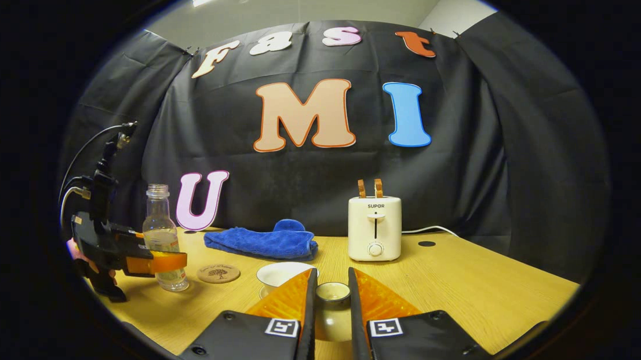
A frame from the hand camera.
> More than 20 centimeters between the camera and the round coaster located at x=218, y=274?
Yes.
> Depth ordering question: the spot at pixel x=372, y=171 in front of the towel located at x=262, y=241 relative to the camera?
No.
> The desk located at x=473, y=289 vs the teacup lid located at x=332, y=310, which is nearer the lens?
teacup lid
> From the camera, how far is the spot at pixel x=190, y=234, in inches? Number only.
22.6
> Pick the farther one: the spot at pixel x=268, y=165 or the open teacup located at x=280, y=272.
spot at pixel x=268, y=165
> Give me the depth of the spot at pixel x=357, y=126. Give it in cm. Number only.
62.7
